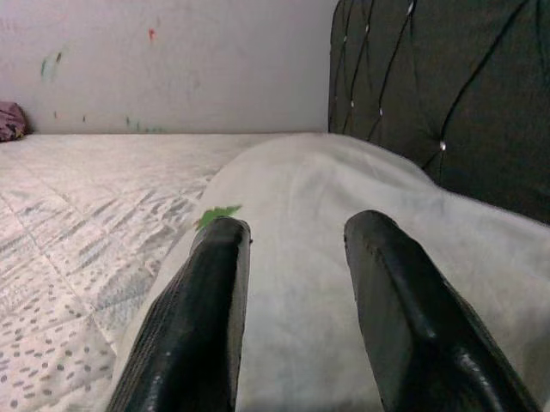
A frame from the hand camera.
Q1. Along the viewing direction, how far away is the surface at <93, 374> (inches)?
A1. around 13.0 inches

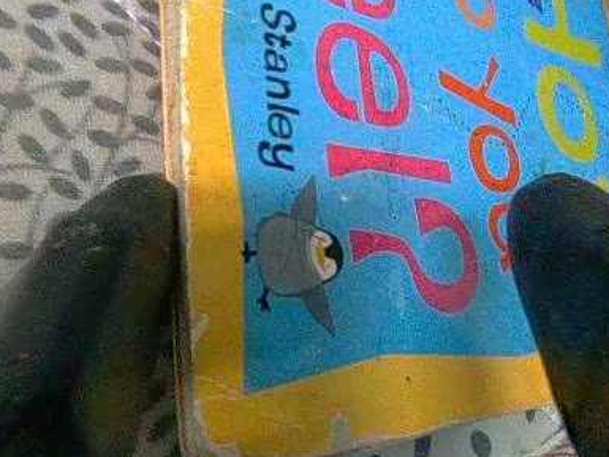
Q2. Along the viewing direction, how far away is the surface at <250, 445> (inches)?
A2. around 3.8 inches

